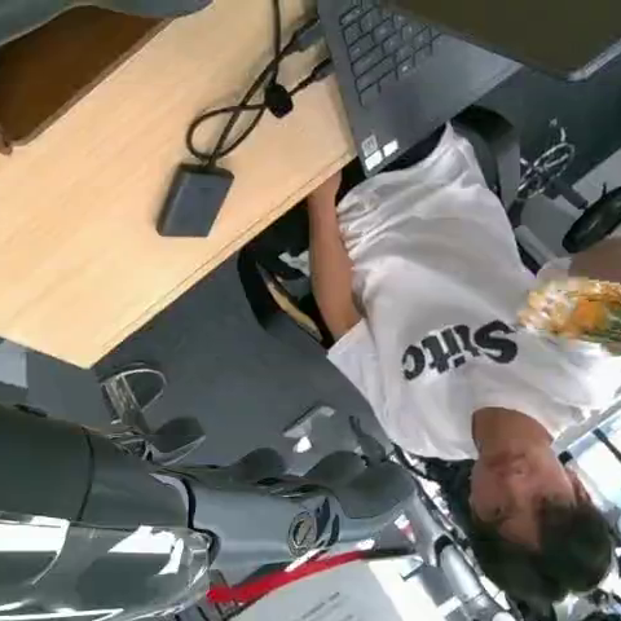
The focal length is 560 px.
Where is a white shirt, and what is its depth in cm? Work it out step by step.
Position in the image: (437, 356)
Edges: (355, 188), (510, 408)
Size in pixels = √((510 - 355)² + (408 - 188)²) = 269 px
True size ≈ 40.7 cm
Depth = focal length × true size / size in pixels = 560 × 40.7 / 269 = 84.7 cm
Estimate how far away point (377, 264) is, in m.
0.91
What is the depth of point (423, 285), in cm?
87.9
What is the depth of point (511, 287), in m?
0.84
